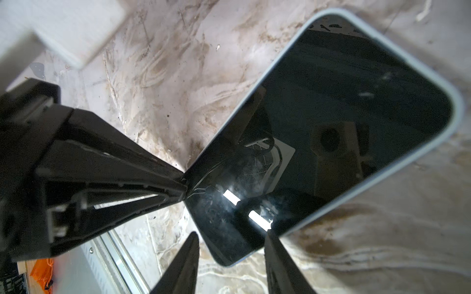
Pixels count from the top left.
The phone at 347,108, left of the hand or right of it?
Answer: right
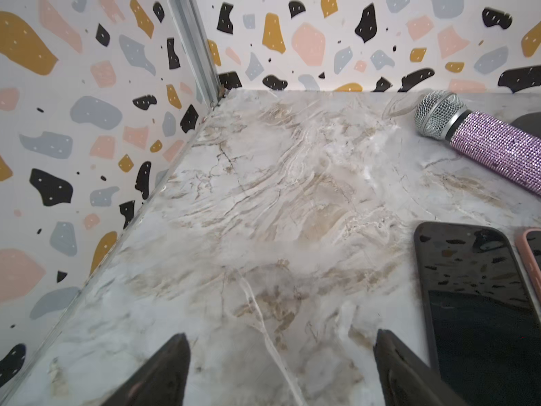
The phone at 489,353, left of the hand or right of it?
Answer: right
